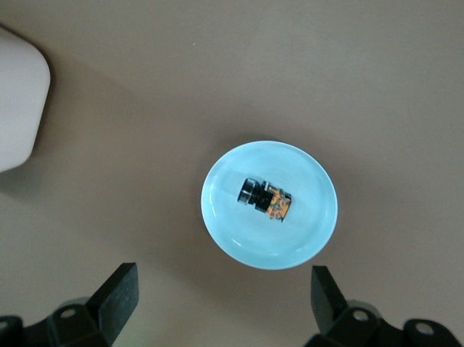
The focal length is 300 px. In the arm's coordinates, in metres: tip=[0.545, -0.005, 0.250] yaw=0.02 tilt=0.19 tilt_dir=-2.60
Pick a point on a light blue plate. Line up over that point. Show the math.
Light blue plate: pixel (264, 243)
Spot straight below the gripper: (267, 170)
Offset right in the picture ≈ -0.004 m
Offset up in the picture ≈ -0.110 m
Picture right, in the arm's axes = (cos(yaw), sin(yaw)) = (cos(0.02), sin(0.02)) = (1.000, 0.020)
Picture up, in the arm's axes = (-sin(yaw), cos(yaw)) = (-0.020, 1.000)
Move = offset right · picture right + offset up · picture up = -0.004 · (1.000, 0.020) + (-0.110) · (-0.020, 1.000) = (-0.002, -0.110) m
New position = tip + move = (0.545, -0.005) + (-0.002, -0.110) = (0.543, -0.115) m
Distance to move = √((-0.002)² + (-0.110)²) = 0.110 m
Lined up already (within 0.02 m)? 0.110 ≥ 0.02, so no
